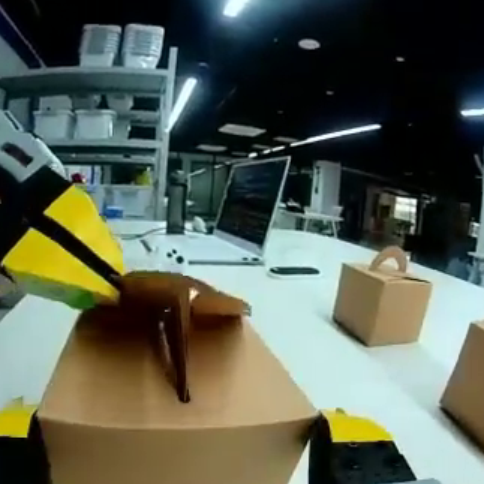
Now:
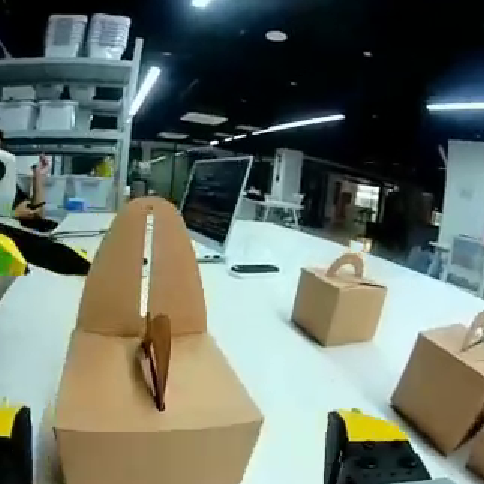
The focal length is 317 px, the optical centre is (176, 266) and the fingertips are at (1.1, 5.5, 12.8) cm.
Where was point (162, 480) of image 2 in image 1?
out of view
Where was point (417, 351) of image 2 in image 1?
[469, 344]
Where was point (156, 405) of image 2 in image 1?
[178, 394]
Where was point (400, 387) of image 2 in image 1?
[450, 387]
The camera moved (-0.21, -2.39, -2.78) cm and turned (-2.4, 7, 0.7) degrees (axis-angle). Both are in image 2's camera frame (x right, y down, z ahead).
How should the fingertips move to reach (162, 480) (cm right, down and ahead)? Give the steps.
In image 1: out of view, so can't triangulate
Depth ≈ 13.4 cm
Right of the camera ≈ -0.7 cm
Down from the camera ≈ 10.9 cm
Offset = (right, down, depth) - fingertips = (-0.7, 10.9, 13.4) - (1.1, 5.5, 12.8) = (-1.8, 5.4, 0.6) cm
Would closing now pinch that exact spot? no
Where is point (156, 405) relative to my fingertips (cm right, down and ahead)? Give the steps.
In image 1: (178, 394)
Lens distortion: too large to triangulate
Depth ≈ 13.9 cm
Right of the camera ≈ -1.0 cm
Down from the camera ≈ 6.6 cm
Offset = (right, down, depth) - fingertips = (-1.0, 6.6, 13.9) - (1.1, 5.5, 12.8) = (-2.1, 1.1, 1.1) cm
Would closing now pinch that exact spot? maybe
